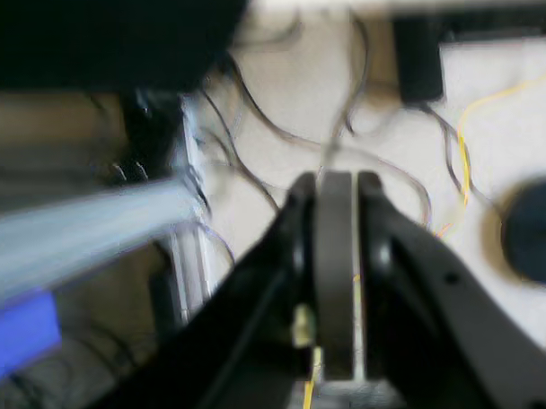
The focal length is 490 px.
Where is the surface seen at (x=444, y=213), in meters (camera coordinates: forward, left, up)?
(0.846, -0.309, -0.017)

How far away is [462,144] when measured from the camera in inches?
32.46

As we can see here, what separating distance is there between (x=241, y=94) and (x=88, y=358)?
0.560 meters

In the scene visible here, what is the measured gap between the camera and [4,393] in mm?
985

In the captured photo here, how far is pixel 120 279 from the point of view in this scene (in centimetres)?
93.9

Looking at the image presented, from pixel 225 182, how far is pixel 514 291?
0.561 metres

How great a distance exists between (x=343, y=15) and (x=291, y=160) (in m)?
0.259

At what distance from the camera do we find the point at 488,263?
2.790ft

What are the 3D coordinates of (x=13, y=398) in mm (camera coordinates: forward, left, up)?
(984, 475, -365)

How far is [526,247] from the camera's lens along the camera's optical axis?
820mm

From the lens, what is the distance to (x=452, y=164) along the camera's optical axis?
2.736 ft

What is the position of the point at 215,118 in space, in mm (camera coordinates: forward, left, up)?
(874, 91, 144)

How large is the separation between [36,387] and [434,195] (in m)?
0.815

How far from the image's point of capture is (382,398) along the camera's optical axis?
883 millimetres

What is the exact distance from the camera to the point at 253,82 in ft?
2.833

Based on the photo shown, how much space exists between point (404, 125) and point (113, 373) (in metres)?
0.702

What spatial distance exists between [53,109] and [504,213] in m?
0.789

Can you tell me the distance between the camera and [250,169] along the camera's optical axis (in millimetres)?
877
